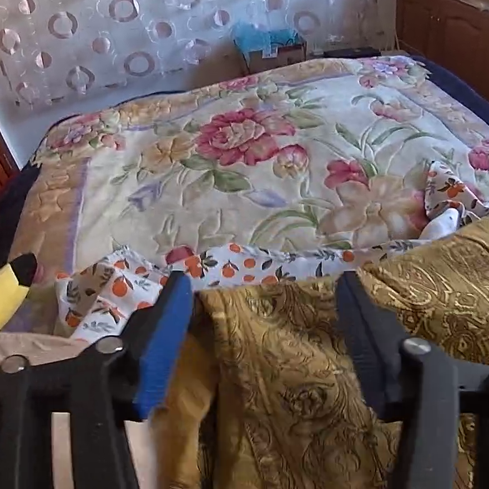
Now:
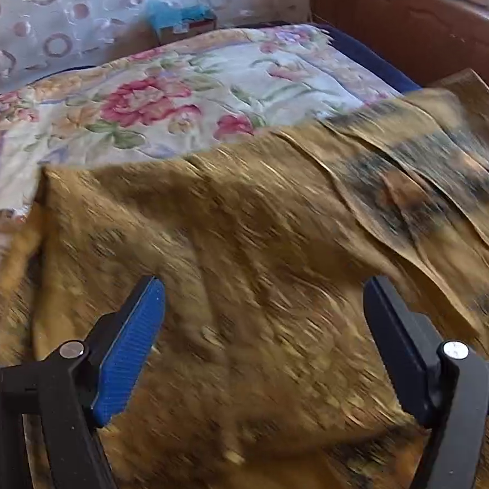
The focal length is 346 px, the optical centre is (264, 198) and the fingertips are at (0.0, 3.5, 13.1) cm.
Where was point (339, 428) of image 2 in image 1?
out of view
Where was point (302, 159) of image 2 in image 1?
out of view
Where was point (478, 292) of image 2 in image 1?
out of view
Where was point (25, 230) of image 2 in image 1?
[191, 385]
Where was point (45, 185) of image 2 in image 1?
[209, 327]
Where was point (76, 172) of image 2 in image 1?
[241, 295]
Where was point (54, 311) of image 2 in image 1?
[240, 482]
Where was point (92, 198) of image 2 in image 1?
[275, 341]
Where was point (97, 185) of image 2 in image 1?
[271, 311]
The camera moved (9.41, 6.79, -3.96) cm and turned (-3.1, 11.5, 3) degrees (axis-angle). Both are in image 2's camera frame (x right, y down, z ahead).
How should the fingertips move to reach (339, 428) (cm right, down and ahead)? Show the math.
Same point in image 1: out of view, so can't triangulate
Depth by eye ≈ 14.4 cm
Right of the camera ≈ 3.8 cm
Down from the camera ≈ 11.6 cm
From the fingertips = (right, down, depth) − fingertips = (3.8, 11.6, 14.4) − (0.0, 3.5, 13.1) = (3.8, 8.1, 1.3) cm
Between the fingers? no
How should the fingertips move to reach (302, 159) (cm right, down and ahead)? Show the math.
Same point in image 1: out of view, so can't triangulate
Depth by eye ≈ 27.2 cm
Right of the camera = (x − centre x) × depth ÷ focal length = (302 − 264) × 27.2 ÷ 346 = 3.0 cm
Down from the camera = (y − centre y) × depth ÷ focal length = (159 − 198) × 27.2 ÷ 346 = -3.1 cm
From the fingertips = (right, down, depth) − fingertips = (3.0, -3.1, 27.2) − (0.0, 3.5, 13.1) = (3.0, -6.6, 14.1) cm
Between the fingers? no
